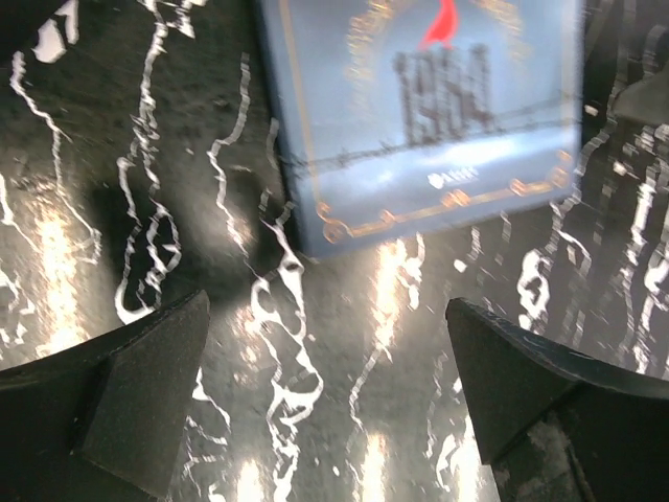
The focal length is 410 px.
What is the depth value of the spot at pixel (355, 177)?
Roughly 17.2 cm from the viewpoint.
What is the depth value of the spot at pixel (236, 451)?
Roughly 19.7 cm from the viewpoint.
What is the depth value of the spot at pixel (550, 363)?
Roughly 8.6 cm from the viewpoint.
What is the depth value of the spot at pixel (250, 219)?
Roughly 17.6 cm from the viewpoint.
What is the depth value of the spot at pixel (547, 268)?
Roughly 25.6 cm from the viewpoint.
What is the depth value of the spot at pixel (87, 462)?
Roughly 7.5 cm from the viewpoint.
